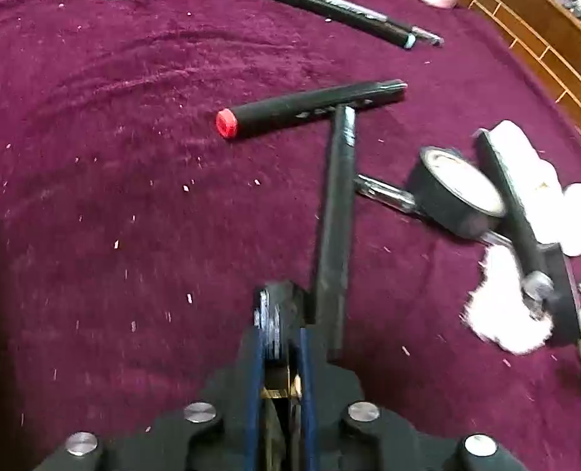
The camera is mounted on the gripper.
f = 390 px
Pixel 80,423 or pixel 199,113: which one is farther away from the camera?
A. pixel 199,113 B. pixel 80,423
A
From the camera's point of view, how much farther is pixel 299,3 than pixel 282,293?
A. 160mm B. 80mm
A
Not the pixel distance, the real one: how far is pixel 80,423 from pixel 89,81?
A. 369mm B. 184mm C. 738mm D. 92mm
B
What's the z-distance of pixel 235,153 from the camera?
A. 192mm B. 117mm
A
